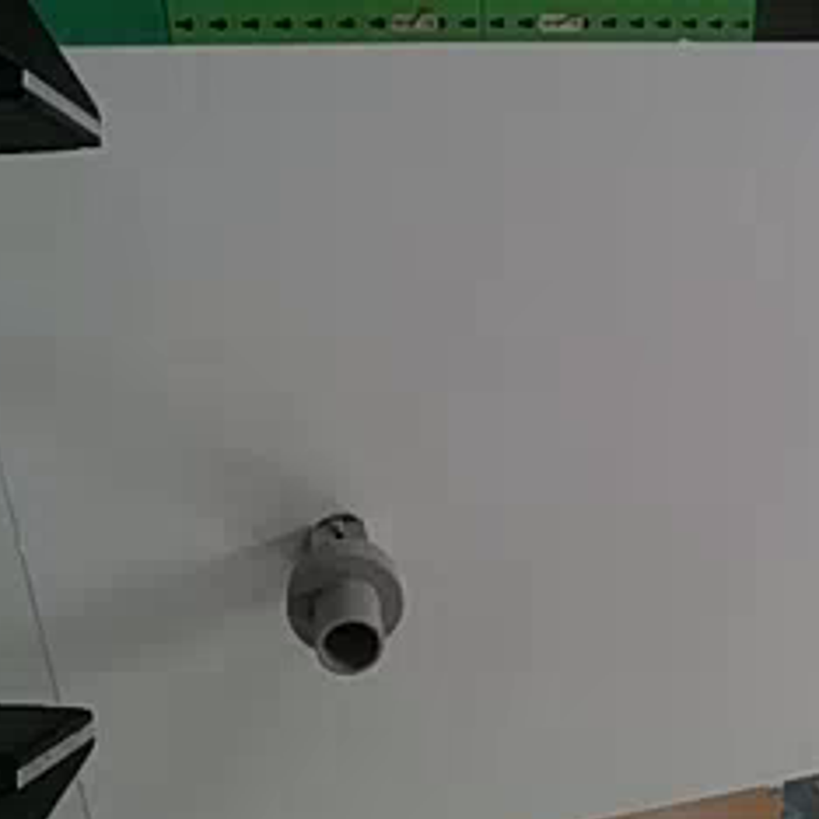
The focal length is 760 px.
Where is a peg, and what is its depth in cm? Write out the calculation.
Pixel: (348, 607)
Edge pixels: (288, 595), (400, 595)
Size in the image = 400 − 288 = 112 px
Real size ≈ 6.4 cm
Distance = focal length × real size ÷ size in the image = 760 × 6.4 ÷ 112 = 43.4 cm
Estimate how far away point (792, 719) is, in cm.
65.5
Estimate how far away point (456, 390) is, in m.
0.49
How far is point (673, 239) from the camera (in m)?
0.49
